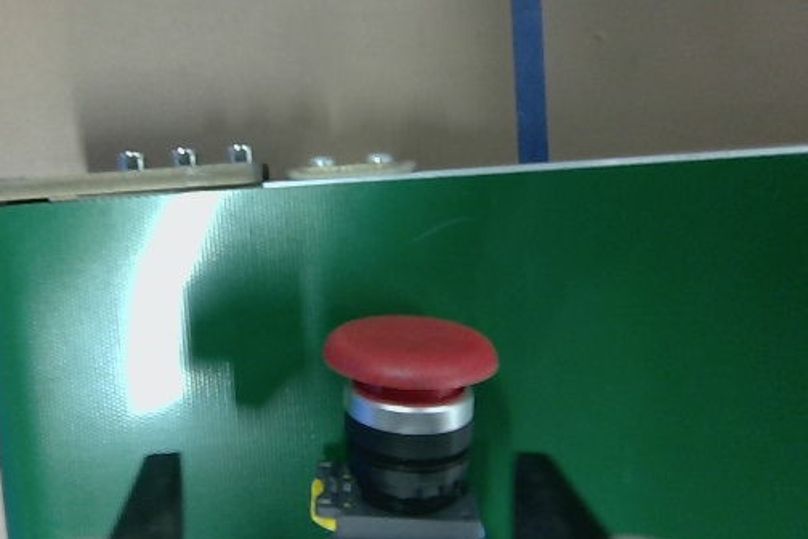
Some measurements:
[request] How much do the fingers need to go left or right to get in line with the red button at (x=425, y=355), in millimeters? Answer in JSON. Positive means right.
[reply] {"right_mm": 17}
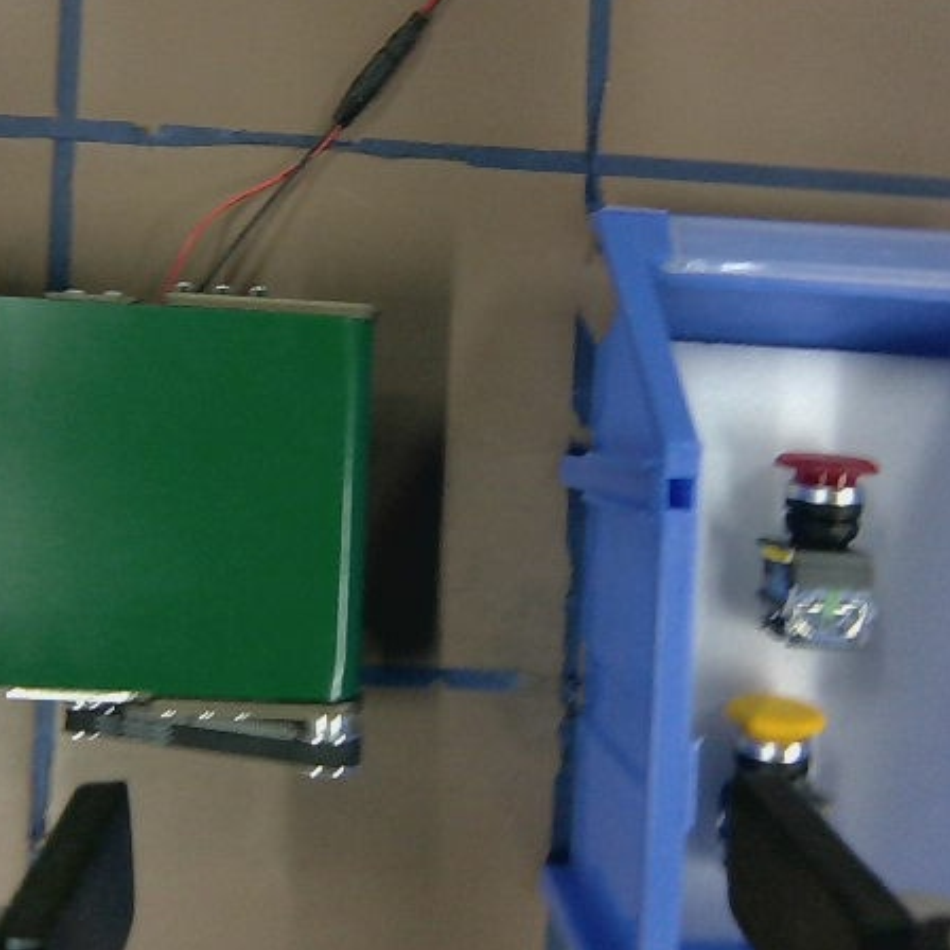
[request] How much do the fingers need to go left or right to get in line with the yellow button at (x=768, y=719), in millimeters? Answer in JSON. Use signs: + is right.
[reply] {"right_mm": 154}
